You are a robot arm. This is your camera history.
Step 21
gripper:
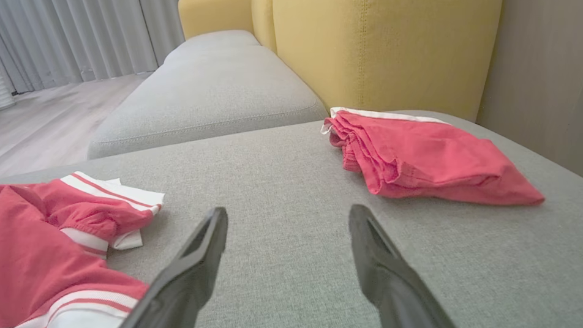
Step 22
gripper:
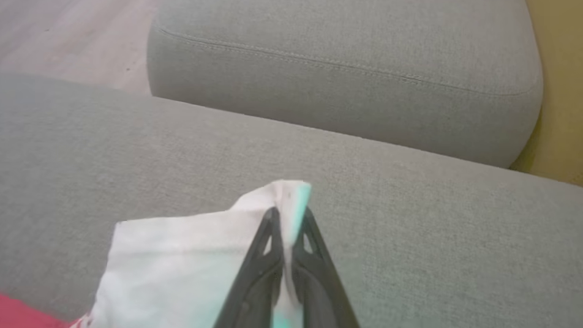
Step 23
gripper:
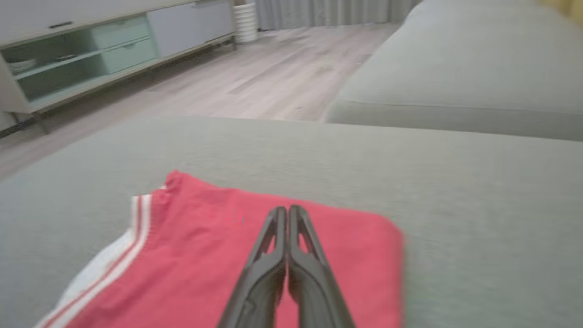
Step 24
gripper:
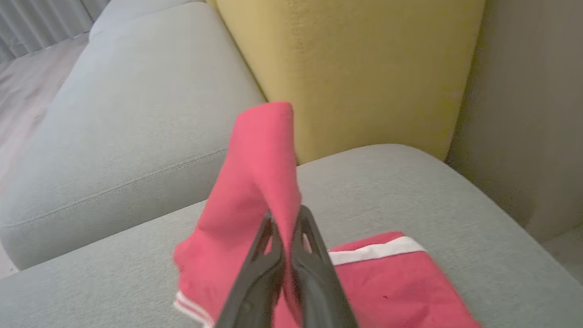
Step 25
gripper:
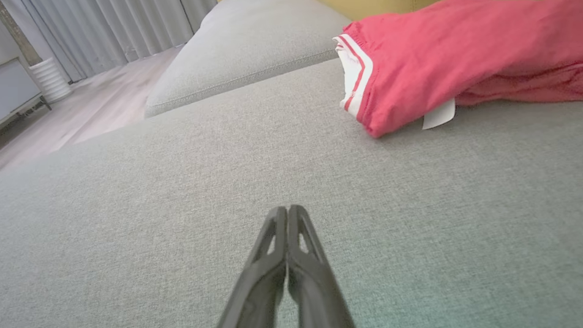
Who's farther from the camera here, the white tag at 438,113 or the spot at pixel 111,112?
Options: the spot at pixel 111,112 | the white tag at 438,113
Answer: the spot at pixel 111,112
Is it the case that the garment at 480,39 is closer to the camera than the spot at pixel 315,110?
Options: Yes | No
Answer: Yes
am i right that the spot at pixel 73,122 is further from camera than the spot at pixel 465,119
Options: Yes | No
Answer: Yes
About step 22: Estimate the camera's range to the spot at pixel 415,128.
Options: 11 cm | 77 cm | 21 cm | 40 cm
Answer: 40 cm
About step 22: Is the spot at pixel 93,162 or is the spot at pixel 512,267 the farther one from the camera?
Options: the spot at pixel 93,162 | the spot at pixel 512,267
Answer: the spot at pixel 93,162
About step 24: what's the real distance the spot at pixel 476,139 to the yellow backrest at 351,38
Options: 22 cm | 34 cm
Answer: 34 cm
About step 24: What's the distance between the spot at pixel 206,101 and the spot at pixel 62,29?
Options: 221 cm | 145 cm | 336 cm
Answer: 336 cm
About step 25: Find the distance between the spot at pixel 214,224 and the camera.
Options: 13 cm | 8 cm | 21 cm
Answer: 21 cm
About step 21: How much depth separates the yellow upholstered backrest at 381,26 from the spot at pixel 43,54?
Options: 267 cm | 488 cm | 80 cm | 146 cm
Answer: 267 cm
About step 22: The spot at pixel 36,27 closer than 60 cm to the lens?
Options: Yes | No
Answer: No
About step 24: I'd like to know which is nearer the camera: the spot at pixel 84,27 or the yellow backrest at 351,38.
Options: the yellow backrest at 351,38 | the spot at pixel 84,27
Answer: the yellow backrest at 351,38
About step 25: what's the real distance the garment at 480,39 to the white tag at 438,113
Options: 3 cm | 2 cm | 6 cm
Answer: 6 cm
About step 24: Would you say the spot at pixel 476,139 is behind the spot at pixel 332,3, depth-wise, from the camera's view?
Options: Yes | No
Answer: Yes
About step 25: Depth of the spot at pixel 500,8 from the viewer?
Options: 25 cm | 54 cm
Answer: 25 cm
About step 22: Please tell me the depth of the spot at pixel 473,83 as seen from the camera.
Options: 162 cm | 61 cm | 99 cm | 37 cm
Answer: 37 cm
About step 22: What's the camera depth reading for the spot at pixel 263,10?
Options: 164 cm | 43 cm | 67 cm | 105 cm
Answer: 43 cm
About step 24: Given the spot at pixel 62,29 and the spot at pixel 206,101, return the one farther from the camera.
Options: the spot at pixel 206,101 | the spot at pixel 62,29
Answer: the spot at pixel 62,29
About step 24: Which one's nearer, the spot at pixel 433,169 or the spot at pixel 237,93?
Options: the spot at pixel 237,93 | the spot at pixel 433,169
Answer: the spot at pixel 433,169
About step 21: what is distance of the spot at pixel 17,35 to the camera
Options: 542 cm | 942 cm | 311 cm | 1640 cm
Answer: 311 cm
